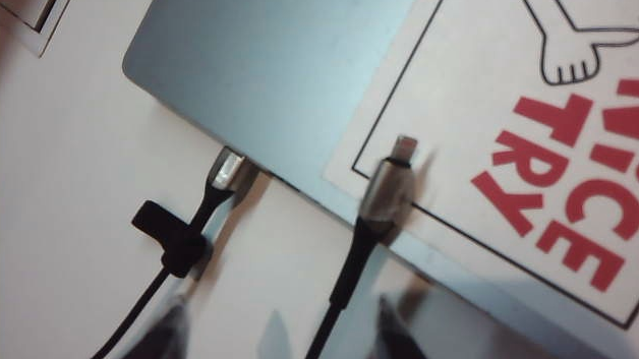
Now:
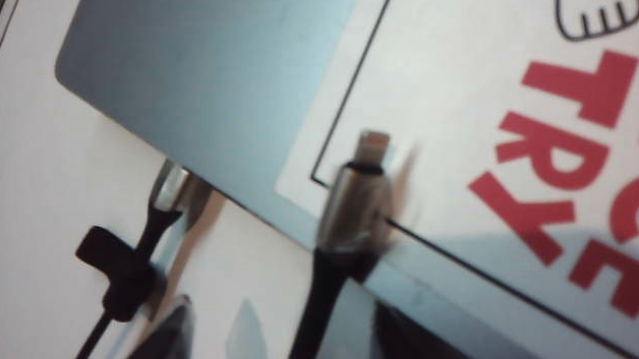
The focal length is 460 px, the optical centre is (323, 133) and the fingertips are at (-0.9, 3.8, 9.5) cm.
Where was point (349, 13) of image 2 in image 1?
[388, 47]
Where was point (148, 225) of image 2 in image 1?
[205, 200]
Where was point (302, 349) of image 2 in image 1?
[343, 286]
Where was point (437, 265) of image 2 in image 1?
[445, 235]
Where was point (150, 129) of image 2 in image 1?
[214, 121]
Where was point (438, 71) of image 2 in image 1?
[453, 97]
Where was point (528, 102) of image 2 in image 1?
[517, 124]
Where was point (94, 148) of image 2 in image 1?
[147, 134]
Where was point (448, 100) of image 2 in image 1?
[460, 118]
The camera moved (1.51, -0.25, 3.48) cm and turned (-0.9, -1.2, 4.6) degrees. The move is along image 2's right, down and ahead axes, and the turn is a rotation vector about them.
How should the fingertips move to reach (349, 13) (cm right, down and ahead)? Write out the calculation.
In image 1: (388, 47)
Lens distortion: small
Without the rotation = (388, 47) rotated by (0.9, 1.2, -4.6) degrees = (391, 34)
Shift in x = 391 - 349 = 42 px
Pixels from centre = 391 - 323 = 68 px
Depth = (focal length * move right - pixels from centre * move ahead) / shift = (460 * 1.51 - 68 * 3.48) / 42 = (694.6 - 236.64) / 42 = 457.96 / 42 = 10.9 cm
Right of the camera = (x - centre x) * depth / focal length = (349 - 323) * 10.9 / 460 = 0.6 cm
Down from the camera = (y - centre y) * depth / focal length = (13 - 133) * 10.9 / 460 = -2.8 cm
Offset = (right, down, depth) - fingertips = (0.6, -2.8, 10.9) - (-0.9, 3.8, 9.5) = (1.5, -6.6, 1.4) cm
Between the fingers? no
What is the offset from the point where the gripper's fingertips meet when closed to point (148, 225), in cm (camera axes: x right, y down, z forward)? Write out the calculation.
In image 1: (205, 200)
Lens distortion: small
Without the rotation = (205, 200) rotated by (0.9, 1.2, -4.6) degrees = (221, 201)
Shift in x = 221 - 148 = 73 px
Pixels from centre = 221 - 323 = -102 px
Depth = (focal length * move right - pixels from centre * move ahead) / shift = (460 * 1.51 - (-102) * 3.48) / 73 = (694.6 - (-354.96)) / 73 = 1049.56 / 73 = 14.4 cm
Right of the camera = (x - centre x) * depth / focal length = (148 - 323) * 14.4 / 460 = -5.5 cm
Down from the camera = (y - centre y) * depth / focal length = (225 - 133) * 14.4 / 460 = 2.9 cm
Offset = (right, down, depth) - fingertips = (-5.5, 2.9, 14.4) - (-0.9, 3.8, 9.5) = (-4.6, -0.9, 4.9) cm
Between the fingers? no
